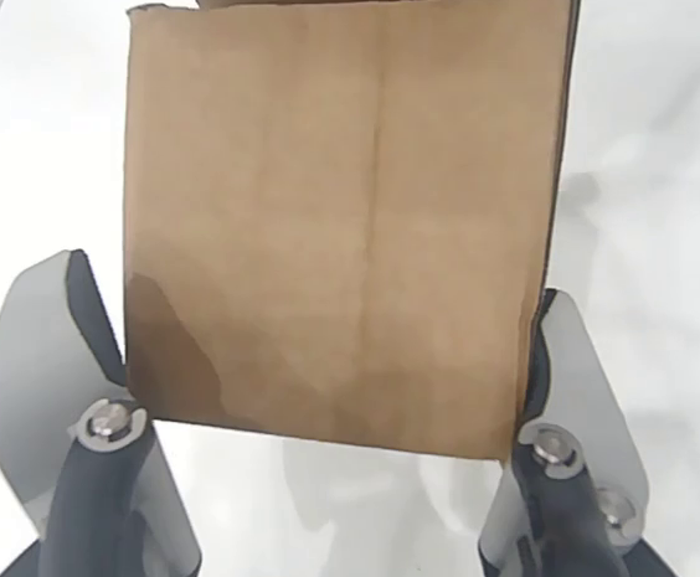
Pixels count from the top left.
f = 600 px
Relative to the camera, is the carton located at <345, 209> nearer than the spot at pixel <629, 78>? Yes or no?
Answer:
Yes
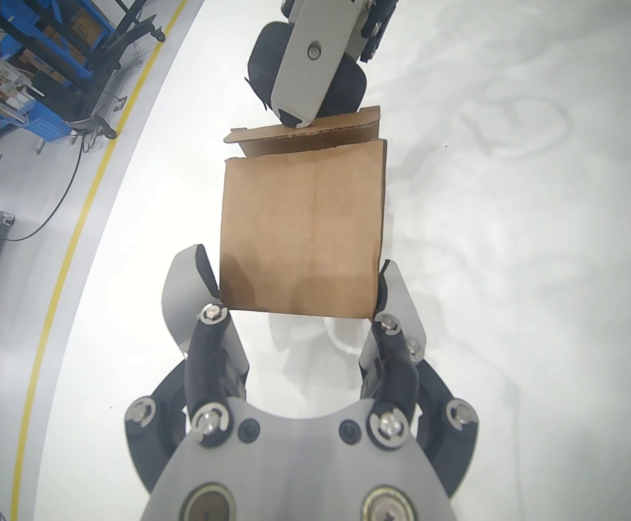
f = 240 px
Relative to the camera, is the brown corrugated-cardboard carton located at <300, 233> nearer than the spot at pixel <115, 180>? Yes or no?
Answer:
Yes
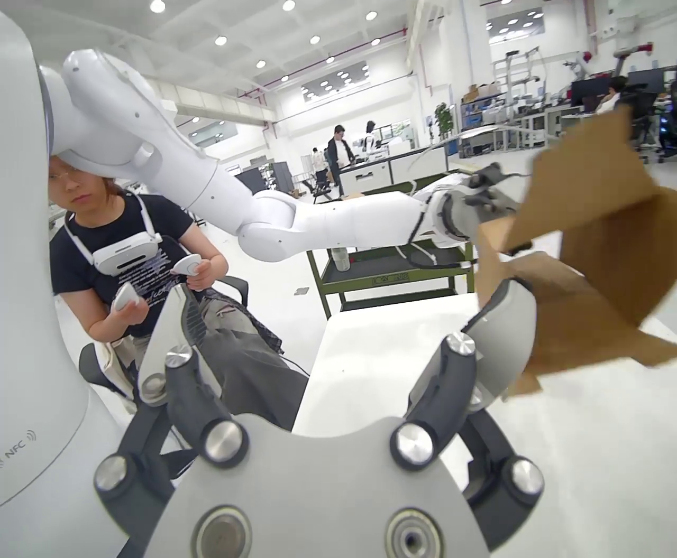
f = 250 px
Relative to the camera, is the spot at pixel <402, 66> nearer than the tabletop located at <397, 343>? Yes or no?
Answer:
No
